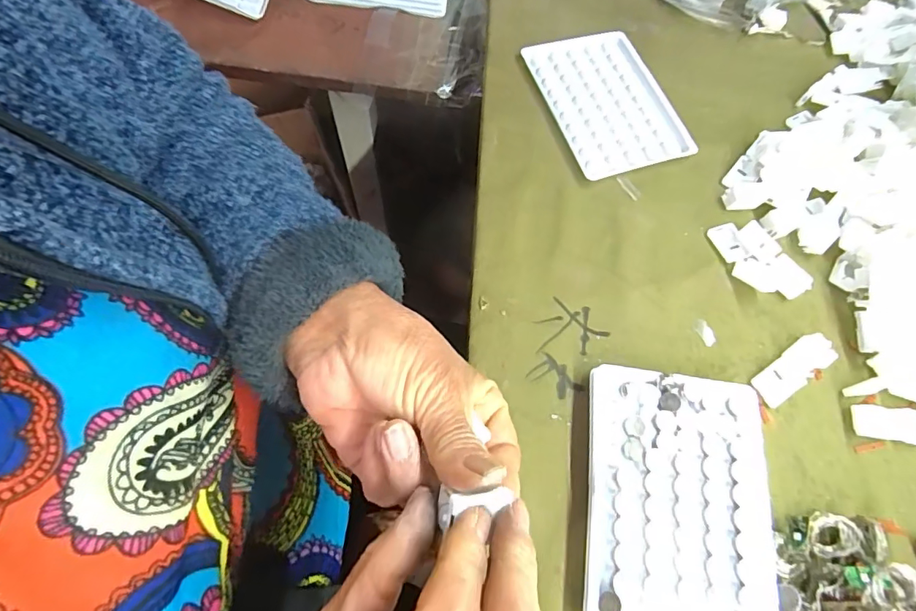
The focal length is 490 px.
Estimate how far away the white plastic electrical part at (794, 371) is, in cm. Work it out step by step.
Opposite edges: (760, 400), (830, 341)
Physical size ≈ 5.7 cm
Size in pixels = √((830 − 760)² + (400 − 341)²) = 92 px
Depth = focal length × physical size ÷ size in pixels = 490 × 5.7 ÷ 92 = 30.4 cm
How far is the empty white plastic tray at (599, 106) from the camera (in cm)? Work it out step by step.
Opposite edges: (521, 49), (695, 154)
Physical size ≈ 15.5 cm
Size in pixels = √((695 − 521)² + (154 − 49)²) = 203 px
Depth = focal length × physical size ÷ size in pixels = 490 × 15.5 ÷ 203 = 37.4 cm
